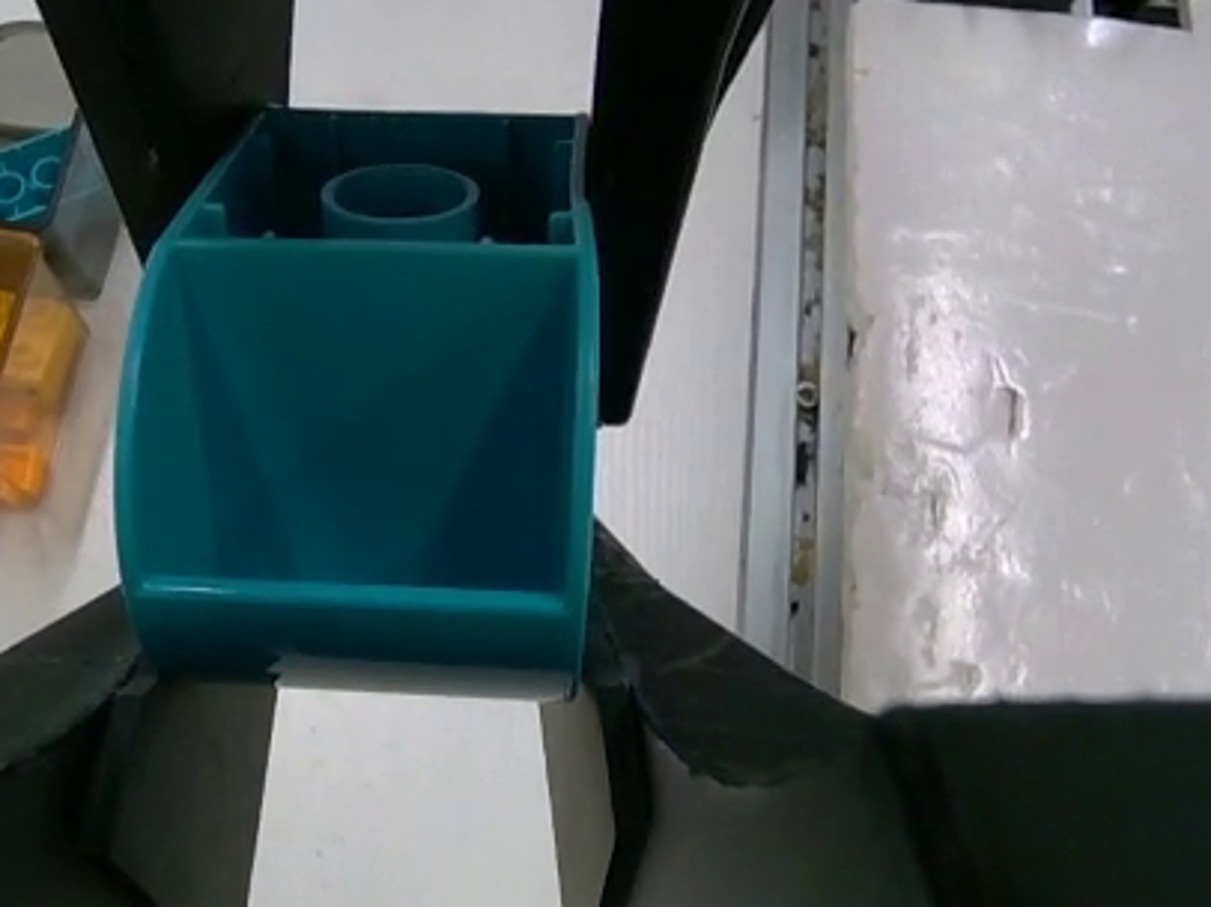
Q1. gripper aperture needed for the teal lego seen at [356, 460]? Roughly is fine.
A1. 3 cm.

Q2. what is distance of the teal lego seen at [356, 460] to the camera
Roughly is fine.
A2. 9 cm.

